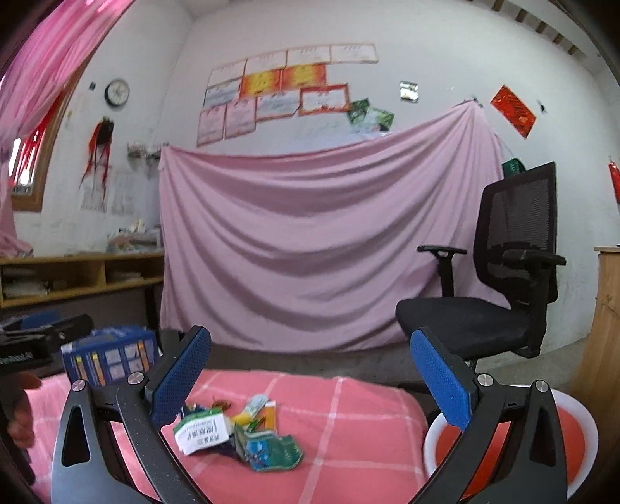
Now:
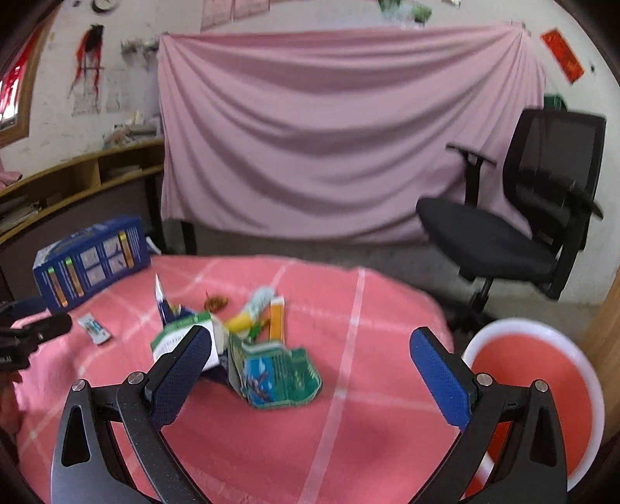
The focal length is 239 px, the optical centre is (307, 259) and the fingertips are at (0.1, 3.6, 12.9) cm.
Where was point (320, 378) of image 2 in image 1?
[302, 452]
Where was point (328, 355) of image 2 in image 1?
[309, 439]
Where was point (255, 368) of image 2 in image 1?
[255, 447]
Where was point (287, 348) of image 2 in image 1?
[278, 435]
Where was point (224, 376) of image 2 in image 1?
[232, 450]
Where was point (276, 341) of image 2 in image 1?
[270, 430]
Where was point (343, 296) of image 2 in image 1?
[323, 398]
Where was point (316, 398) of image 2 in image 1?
[299, 464]
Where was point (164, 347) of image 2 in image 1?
[185, 431]
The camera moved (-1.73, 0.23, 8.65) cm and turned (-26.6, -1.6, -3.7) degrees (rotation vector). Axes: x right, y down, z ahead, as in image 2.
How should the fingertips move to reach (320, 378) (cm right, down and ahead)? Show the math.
In image 1: (302, 452)
Lens distortion: too large to triangulate
Estimated depth ≈ 16.5 cm
Right of the camera ≈ 1.0 cm
Down from the camera ≈ 9.1 cm
From the fingertips = (right, down, depth) − fingertips = (1.0, 9.1, 16.5) − (0.1, 3.6, 12.9) = (0.9, 5.5, 3.6) cm
Between the fingers? no
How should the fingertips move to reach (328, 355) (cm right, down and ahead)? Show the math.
In image 1: (309, 439)
Lens distortion: too large to triangulate
Estimated depth ≈ 19.9 cm
Right of the camera ≈ 1.8 cm
Down from the camera ≈ 8.5 cm
From the fingertips = (right, down, depth) − fingertips = (1.8, 8.5, 19.9) − (0.1, 3.6, 12.9) = (1.7, 4.9, 7.0) cm
Between the fingers? no
